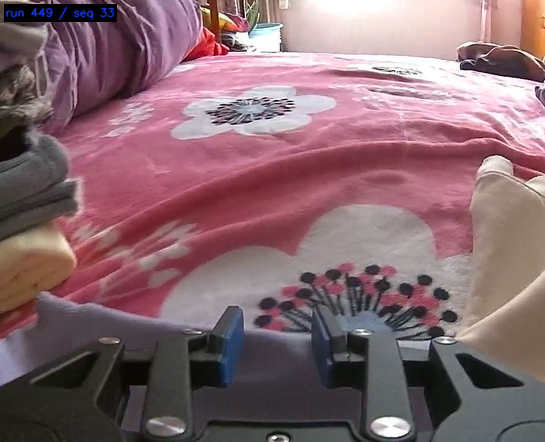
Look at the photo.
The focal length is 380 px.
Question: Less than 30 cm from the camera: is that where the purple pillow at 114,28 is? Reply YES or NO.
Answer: NO

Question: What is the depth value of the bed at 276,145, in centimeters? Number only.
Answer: 39.6

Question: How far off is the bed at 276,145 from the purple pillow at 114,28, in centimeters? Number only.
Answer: 41.7

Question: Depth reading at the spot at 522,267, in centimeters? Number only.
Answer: 20.6

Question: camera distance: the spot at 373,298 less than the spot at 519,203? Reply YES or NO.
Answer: YES

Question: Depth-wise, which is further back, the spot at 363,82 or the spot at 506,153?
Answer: spot at 363,82

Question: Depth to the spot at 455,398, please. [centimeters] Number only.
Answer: 6.5

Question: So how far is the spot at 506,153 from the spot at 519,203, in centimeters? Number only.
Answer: 12.1

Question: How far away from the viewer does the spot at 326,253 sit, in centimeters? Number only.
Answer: 24.3

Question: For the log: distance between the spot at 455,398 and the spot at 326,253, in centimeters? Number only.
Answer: 17.9

